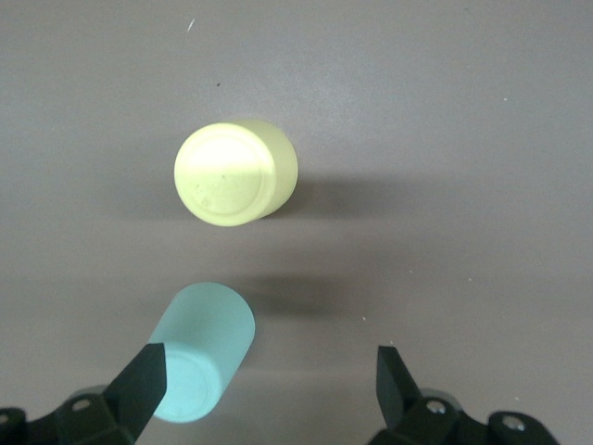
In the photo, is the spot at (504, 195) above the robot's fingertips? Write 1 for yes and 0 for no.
1.
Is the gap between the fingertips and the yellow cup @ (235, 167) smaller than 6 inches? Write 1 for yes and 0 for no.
1
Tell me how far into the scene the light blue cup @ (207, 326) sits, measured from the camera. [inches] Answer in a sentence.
Its depth is about 9.5 inches.
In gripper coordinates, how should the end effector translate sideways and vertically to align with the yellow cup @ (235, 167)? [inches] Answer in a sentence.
It's 0.9 inches left and 3.4 inches up.
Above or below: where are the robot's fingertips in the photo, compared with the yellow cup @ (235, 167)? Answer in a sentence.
The robot's fingertips appear below the yellow cup @ (235, 167) in the photo.
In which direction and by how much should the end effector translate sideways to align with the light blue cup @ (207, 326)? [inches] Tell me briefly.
Should be 2.0 inches left.
